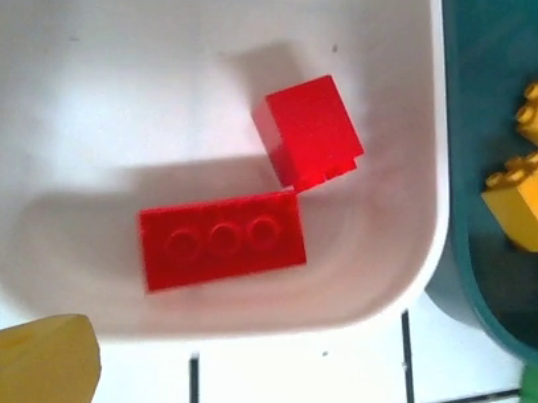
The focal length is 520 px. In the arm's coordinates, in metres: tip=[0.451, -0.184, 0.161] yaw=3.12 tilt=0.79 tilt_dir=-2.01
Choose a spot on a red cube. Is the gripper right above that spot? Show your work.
Red cube: pixel (309, 132)
Spot straight below the gripper: (239, 310)
Offset right in the picture: about 0.026 m
Offset up in the picture: about 0.072 m
Picture right, in the arm's axes = (cos(yaw), sin(yaw)) = (cos(3.12), sin(3.12)) = (-1.000, 0.022)
Picture up, in the arm's axes = (-sin(yaw), cos(yaw)) = (-0.022, -1.000)
Move = offset right * picture right + offset up * picture up = 0.026 * (-1.000, 0.022) + 0.072 * (-0.022, -1.000) = (-0.028, -0.071) m
Target = tip + move = (0.451, -0.184) + (-0.028, -0.071) = (0.423, -0.255) m
Length of the move = sqrt((-0.028)^2 + (-0.071)^2) = 0.076 m
Lined up (within 0.02 m)? 0.076 >= 0.02, so no
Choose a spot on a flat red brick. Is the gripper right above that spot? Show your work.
Flat red brick: pixel (221, 241)
Spot straight below the gripper: (239, 310)
Offset right in the picture: about -0.006 m
Offset up in the picture: about 0.026 m
Picture right, in the arm's axes = (cos(yaw), sin(yaw)) = (cos(3.12), sin(3.12)) = (-1.000, 0.022)
Picture up, in the arm's axes = (-sin(yaw), cos(yaw)) = (-0.022, -1.000)
Move = offset right * picture right + offset up * picture up = -0.006 * (-1.000, 0.022) + 0.026 * (-0.022, -1.000) = (0.005, -0.026) m
Target = tip + move = (0.451, -0.184) + (0.005, -0.026) = (0.456, -0.210) m
Length of the move = sqrt(0.005^2 + (-0.026)^2) = 0.026 m
Lined up (within 0.02 m)? 0.026 >= 0.02, so no
